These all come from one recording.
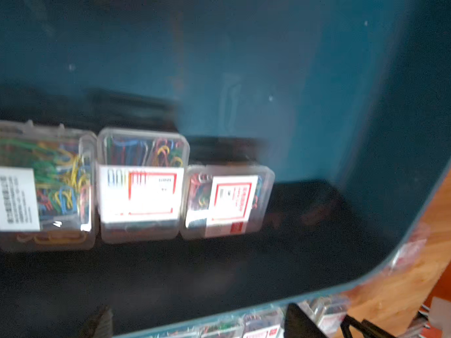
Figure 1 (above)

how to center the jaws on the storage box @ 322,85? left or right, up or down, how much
Move 99mm to the right and 79mm up.

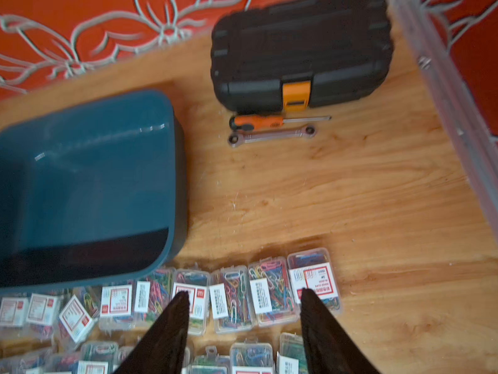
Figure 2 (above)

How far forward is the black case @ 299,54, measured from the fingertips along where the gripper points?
That'd be 261mm.

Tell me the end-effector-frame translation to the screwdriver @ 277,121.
45mm to the right, 22mm up and 266mm forward, relative to the hand.

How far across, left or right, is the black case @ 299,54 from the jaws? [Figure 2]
I'd say 69mm to the right.

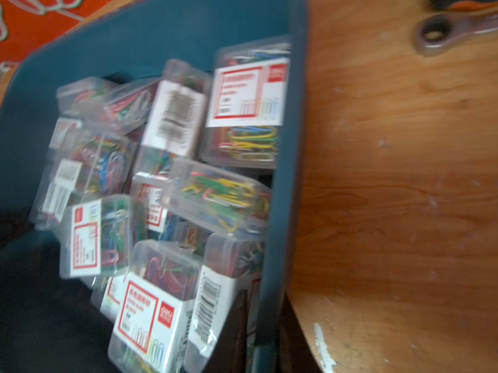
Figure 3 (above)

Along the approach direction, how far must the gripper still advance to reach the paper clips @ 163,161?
Still 80mm.

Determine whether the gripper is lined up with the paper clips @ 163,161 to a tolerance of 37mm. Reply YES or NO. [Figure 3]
NO.

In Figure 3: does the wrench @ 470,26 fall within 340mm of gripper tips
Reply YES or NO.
YES.

